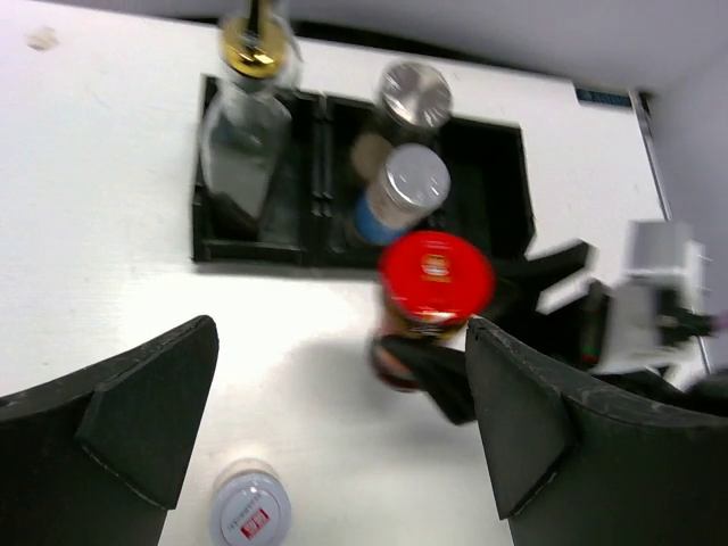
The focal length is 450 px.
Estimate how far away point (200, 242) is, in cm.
42.5
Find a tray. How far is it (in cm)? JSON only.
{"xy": [486, 209], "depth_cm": 57.6}
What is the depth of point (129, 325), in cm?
43.3
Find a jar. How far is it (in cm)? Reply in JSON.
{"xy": [413, 105], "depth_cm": 40.0}
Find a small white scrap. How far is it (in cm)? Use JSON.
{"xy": [43, 39], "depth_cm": 48.5}
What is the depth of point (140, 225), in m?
0.461
